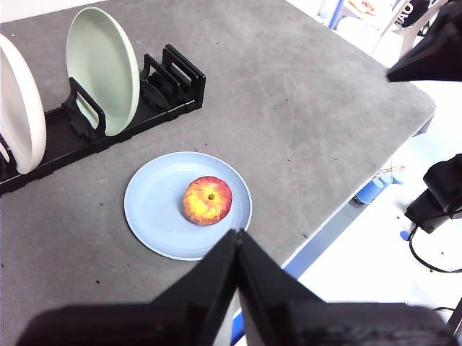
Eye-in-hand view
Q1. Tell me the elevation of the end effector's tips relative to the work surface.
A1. 35.7 cm

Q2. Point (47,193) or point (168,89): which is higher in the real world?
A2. Point (168,89)

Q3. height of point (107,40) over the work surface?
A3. 14.0 cm

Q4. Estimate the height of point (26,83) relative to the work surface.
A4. 17.1 cm

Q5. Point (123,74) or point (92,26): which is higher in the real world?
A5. Point (92,26)

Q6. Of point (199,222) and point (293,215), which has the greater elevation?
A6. Point (199,222)

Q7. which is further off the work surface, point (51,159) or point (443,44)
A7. Point (443,44)

